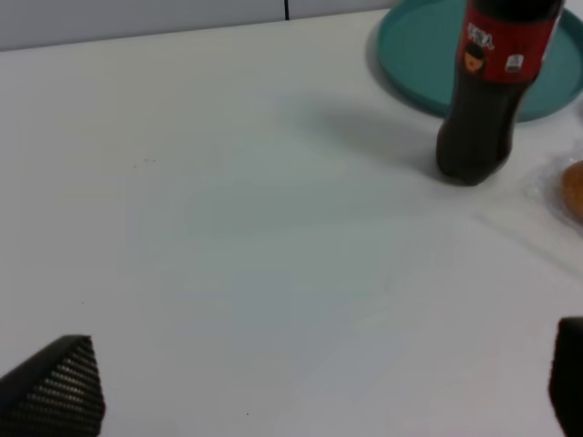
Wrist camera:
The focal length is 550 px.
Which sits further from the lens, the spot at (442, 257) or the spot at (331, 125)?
spot at (331, 125)
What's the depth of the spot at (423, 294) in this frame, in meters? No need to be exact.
0.40
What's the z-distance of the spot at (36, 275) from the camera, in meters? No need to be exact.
0.41
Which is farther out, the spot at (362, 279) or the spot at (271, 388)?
spot at (362, 279)
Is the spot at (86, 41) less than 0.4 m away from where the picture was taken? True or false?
false
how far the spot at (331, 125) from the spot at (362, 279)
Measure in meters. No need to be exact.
0.17
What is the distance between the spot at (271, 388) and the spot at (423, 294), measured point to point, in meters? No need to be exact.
0.13
